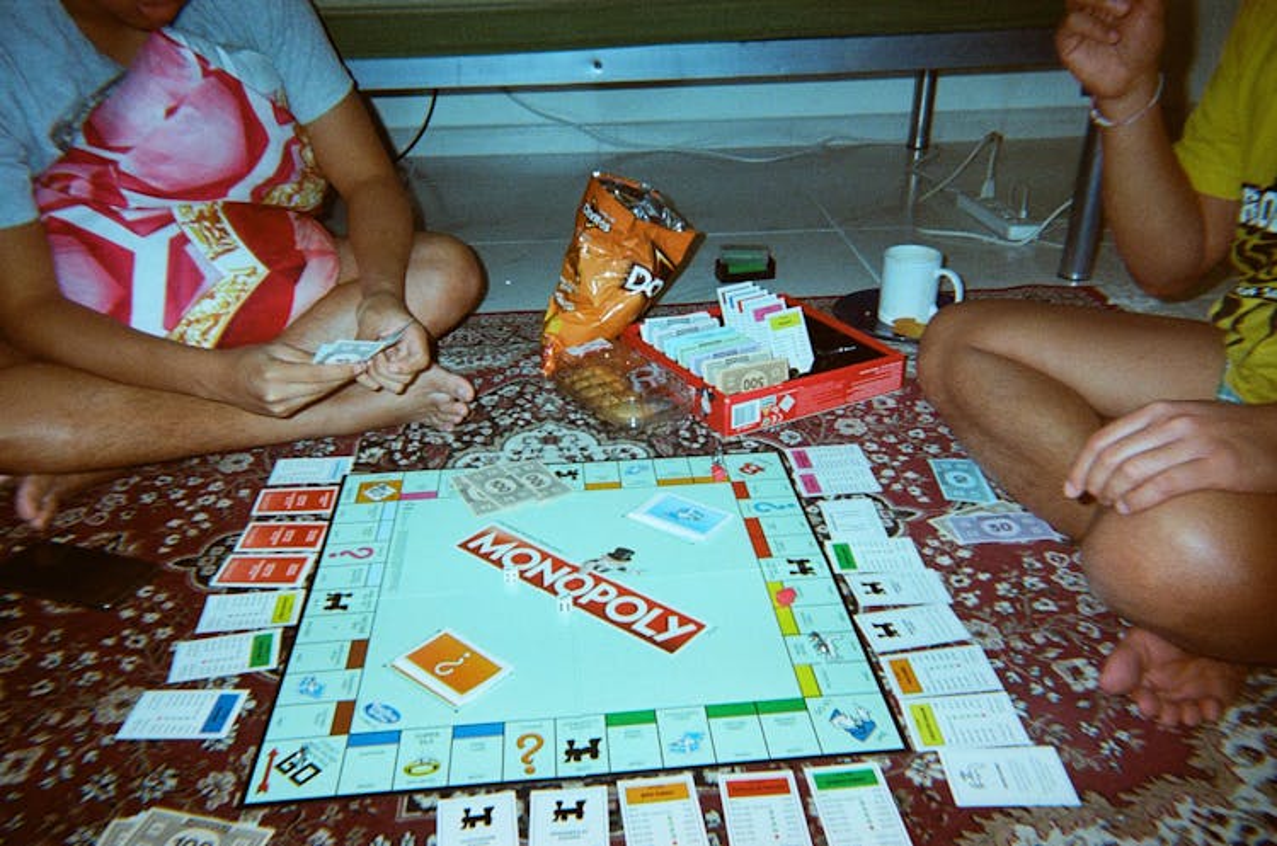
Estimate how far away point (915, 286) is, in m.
1.666
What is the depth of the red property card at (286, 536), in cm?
118.0
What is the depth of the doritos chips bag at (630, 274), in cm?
157.4
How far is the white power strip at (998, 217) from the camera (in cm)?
225.7
